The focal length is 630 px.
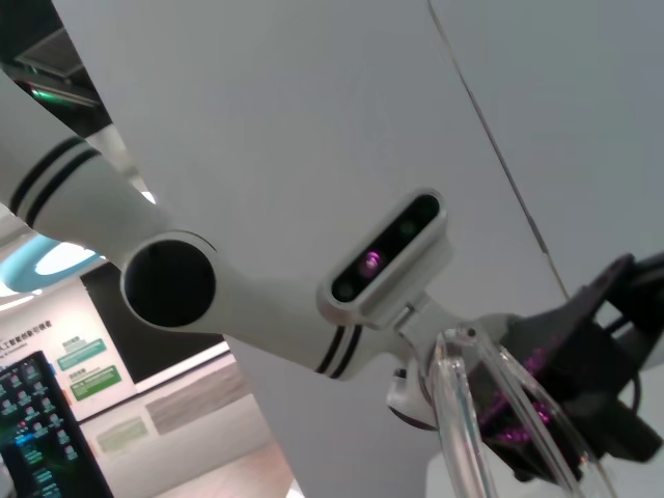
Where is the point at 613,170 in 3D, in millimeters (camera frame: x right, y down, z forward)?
(297, -86, 685)

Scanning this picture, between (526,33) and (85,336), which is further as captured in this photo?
(85,336)

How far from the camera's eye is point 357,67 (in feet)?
2.306

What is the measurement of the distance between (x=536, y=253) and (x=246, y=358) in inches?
14.39

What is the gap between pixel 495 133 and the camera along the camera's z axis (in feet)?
2.278

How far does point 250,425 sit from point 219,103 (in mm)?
4324

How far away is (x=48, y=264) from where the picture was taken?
5093mm

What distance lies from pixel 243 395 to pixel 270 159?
5287 mm

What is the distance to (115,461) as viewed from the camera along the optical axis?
5.533m

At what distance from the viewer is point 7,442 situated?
1.140 m

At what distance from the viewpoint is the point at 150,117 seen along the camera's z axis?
74.7 centimetres

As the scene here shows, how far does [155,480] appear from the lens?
4.460 metres

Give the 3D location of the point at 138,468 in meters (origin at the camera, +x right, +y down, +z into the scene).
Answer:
(-1.570, 1.708, 4.966)

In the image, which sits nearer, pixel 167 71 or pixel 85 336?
pixel 167 71

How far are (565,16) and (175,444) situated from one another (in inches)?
201.74

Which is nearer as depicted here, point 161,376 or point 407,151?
point 407,151

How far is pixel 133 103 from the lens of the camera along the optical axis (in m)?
0.748

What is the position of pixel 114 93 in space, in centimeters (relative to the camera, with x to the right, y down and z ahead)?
(-26.6, -18.6, 75.0)

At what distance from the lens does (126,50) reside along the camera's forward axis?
0.741 meters

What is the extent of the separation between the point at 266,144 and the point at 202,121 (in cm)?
8.0
